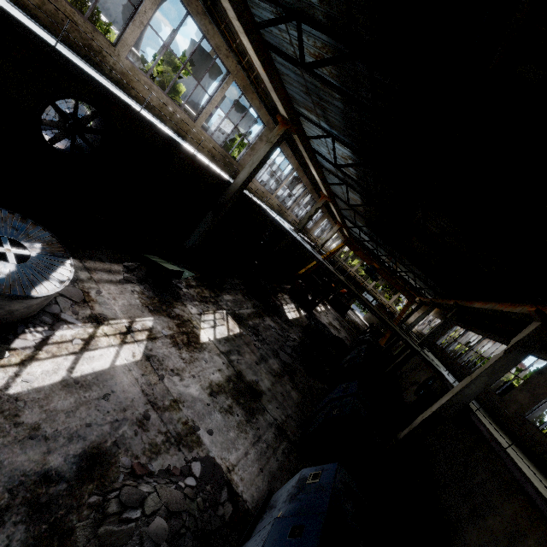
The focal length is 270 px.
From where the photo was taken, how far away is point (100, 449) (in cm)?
441

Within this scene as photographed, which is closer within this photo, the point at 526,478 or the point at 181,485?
the point at 181,485

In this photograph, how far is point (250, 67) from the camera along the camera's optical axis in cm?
1243

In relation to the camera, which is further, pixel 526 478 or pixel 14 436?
pixel 526 478

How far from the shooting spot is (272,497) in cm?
588

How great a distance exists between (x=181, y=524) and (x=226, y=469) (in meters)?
1.86

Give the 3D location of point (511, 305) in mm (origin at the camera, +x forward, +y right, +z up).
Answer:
(11586, 10083, -1358)

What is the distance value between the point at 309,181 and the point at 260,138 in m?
8.95

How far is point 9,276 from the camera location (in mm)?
4574

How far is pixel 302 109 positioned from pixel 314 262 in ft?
56.2

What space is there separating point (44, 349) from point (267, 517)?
515cm

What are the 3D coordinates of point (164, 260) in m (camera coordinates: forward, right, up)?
(10.66, -4.25, 0.52)

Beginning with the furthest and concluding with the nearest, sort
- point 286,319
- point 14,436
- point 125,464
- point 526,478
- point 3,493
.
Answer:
point 286,319
point 526,478
point 125,464
point 14,436
point 3,493

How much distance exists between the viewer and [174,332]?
806 cm

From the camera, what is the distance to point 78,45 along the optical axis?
320 inches

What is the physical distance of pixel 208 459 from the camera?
5609mm

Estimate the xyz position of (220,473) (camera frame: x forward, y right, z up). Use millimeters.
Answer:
(5570, -1071, -4065)

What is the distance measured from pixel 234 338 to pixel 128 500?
647 centimetres

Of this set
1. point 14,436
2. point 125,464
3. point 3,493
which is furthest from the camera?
point 125,464

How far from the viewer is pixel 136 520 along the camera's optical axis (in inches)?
149

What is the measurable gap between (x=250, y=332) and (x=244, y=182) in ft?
23.1

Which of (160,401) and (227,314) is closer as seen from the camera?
(160,401)

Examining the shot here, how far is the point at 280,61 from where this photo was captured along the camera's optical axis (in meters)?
12.3
